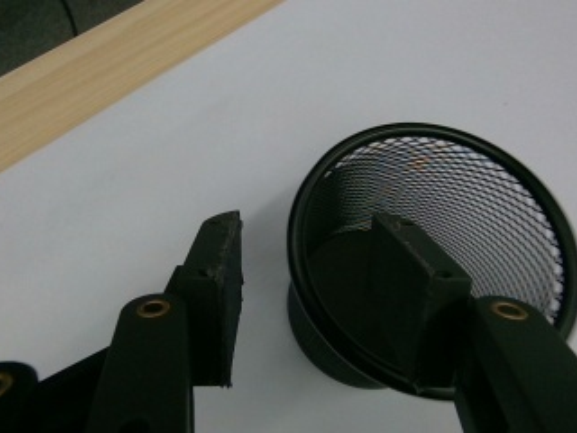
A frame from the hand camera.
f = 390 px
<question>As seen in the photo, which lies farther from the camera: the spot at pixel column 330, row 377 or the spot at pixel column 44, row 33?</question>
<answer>The spot at pixel column 44, row 33</answer>
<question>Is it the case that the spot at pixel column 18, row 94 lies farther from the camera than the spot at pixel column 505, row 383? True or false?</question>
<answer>True</answer>
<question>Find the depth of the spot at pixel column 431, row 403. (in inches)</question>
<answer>7.7in</answer>
